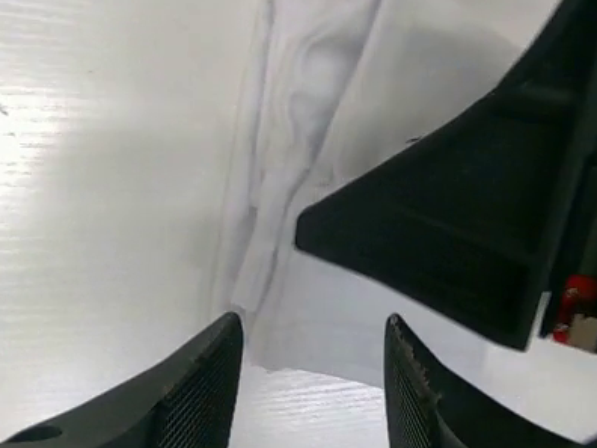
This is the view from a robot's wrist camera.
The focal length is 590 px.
1. Does the surface at column 269, row 18 sit beyond the 0.56 metres mark from the camera?
No.
2. What's the distance from my viewpoint to the surface at column 587, row 346, in metres?
Around 0.145 metres.
3. If you measured from the camera, would the surface at column 541, row 217 or the surface at column 55, row 328 be closer?
The surface at column 541, row 217.
4. What depth does the camera see the surface at column 14, row 195 at, in metres?
Around 0.253 metres.
5. Please estimate how far the surface at column 587, row 346 lies from the surface at column 14, row 195. Measure in metres.
Around 0.224 metres.
6. At what distance from the camera does the surface at column 573, row 104 appear, in metres?
Around 0.137 metres.
7. Can you tell how far the surface at column 308, row 251 is from the camera, in metres?
Around 0.189 metres.
